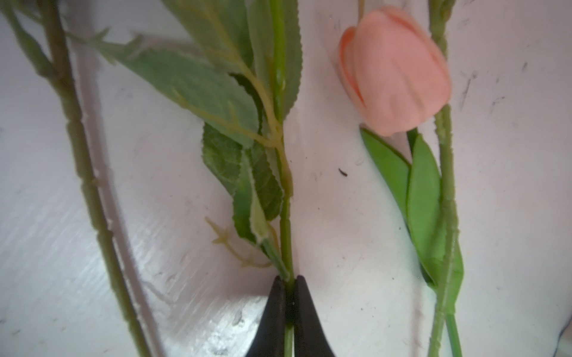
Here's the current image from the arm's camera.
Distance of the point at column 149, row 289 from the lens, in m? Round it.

~0.08 meters.

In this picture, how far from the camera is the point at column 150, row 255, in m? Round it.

~0.08 meters.

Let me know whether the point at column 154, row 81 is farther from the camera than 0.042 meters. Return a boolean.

True

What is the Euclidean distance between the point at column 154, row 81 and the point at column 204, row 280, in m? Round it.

~0.08 meters.

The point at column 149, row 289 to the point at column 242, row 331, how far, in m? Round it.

~0.05 meters.

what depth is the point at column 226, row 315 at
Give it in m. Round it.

~0.09 meters.

